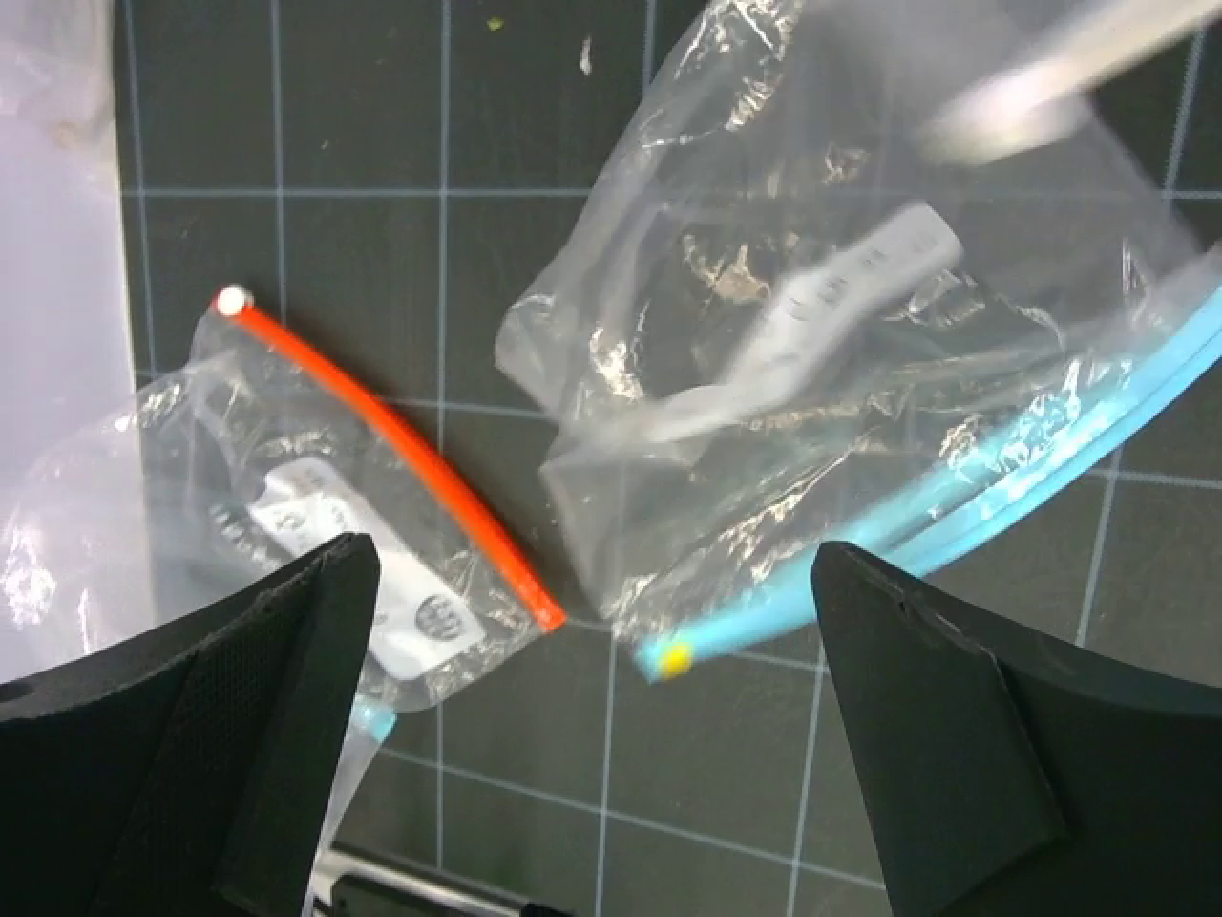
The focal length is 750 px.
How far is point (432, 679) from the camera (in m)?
0.381
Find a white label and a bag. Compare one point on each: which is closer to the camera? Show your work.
White label: at (426, 625), depth ≈ 37.5 cm
Bag: at (804, 329), depth ≈ 33.0 cm
Compare the depths: 33.0 < 37.5
Answer: bag
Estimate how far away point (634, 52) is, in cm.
33.2
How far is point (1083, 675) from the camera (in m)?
0.074
